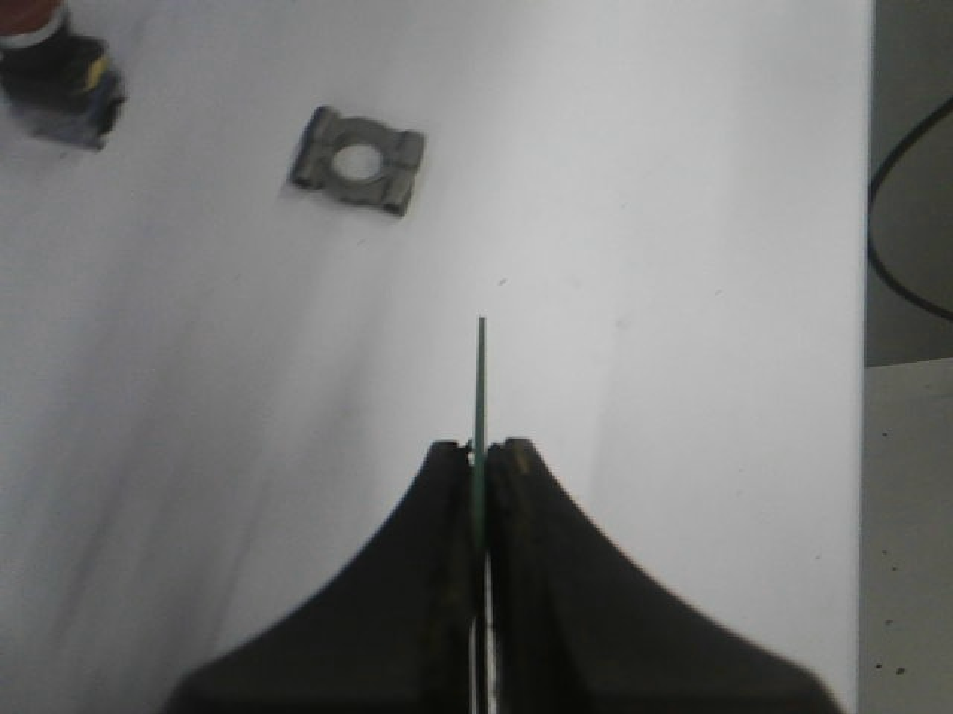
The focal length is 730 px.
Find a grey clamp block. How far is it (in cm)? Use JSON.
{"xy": [332, 133], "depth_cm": 32.0}
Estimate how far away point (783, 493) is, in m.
0.301
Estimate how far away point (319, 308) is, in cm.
29.7
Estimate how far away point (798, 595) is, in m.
0.289
